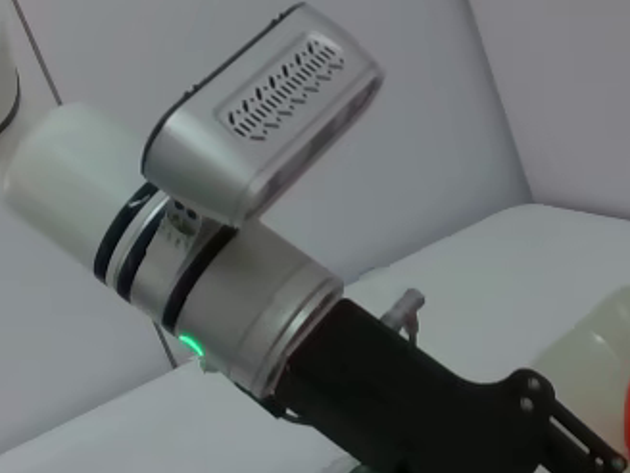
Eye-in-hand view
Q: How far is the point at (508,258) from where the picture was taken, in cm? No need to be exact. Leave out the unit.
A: 90
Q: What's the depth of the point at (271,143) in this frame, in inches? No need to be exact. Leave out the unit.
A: 15
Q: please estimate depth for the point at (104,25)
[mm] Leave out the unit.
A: 879
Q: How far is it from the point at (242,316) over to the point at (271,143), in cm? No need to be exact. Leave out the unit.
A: 7
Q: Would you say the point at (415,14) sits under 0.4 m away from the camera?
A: No.
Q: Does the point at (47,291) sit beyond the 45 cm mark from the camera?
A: Yes.
